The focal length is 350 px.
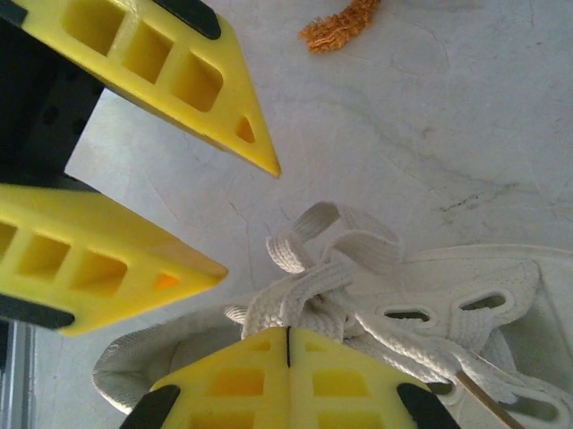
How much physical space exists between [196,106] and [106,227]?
0.120 ft

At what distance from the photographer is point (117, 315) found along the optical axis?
0.282 ft

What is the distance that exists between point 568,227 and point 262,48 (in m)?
0.294

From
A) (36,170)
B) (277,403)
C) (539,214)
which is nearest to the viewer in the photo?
(277,403)

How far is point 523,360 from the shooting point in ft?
0.417

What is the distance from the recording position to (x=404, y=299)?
0.144 meters

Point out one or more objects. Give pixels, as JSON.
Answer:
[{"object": "laces", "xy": [304, 299]}]

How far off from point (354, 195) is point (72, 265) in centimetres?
18.8

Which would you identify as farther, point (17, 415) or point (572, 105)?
point (17, 415)

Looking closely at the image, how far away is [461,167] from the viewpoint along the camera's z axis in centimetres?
21.4

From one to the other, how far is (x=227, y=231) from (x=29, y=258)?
0.648 feet

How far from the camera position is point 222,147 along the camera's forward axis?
92 mm

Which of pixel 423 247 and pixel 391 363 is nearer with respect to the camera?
pixel 391 363

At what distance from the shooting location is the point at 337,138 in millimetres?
264

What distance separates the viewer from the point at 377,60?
0.278 meters

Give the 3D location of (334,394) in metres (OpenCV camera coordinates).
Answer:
(0.011, 0.037, 0.072)

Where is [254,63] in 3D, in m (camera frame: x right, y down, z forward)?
(-0.027, -0.151, 0.346)

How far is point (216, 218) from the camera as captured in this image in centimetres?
28.5
